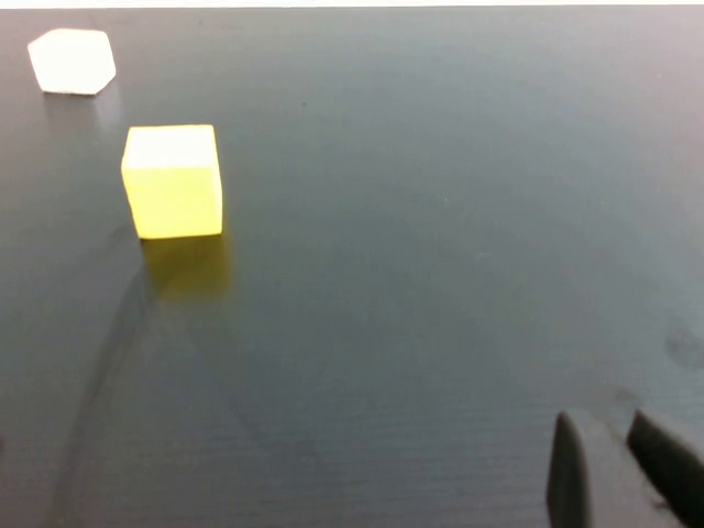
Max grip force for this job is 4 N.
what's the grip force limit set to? 4 N
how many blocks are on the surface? There are two blocks.
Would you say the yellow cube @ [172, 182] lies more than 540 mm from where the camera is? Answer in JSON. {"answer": false}
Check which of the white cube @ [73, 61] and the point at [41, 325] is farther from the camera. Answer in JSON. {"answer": "white cube @ [73, 61]"}
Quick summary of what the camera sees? A couple of light-coloured blocks sit on a dark, slightly shiny surface, with gripper tips showing at the bottom right.
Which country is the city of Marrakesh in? Marrakesh is in Morocco.
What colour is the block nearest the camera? Yellow
